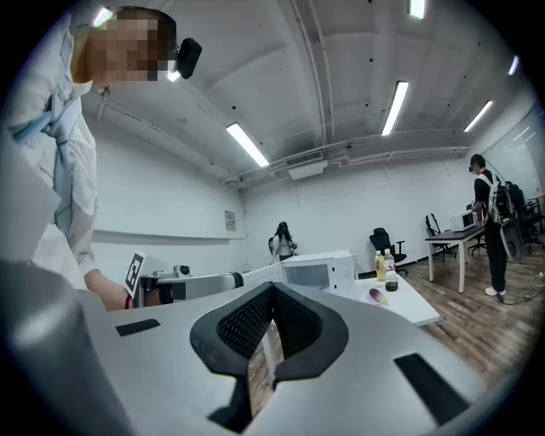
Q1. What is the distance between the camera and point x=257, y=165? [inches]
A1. I'd estimate 125.9 inches.

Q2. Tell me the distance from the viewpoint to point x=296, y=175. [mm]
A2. Depth: 3220 millimetres.

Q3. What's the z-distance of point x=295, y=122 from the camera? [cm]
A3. Roughly 218.3 centimetres.

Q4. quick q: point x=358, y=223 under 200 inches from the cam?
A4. Yes

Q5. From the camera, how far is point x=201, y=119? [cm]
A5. 169.1 centimetres.

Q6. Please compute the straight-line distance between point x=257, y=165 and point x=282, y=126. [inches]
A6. 47.3 inches or so.

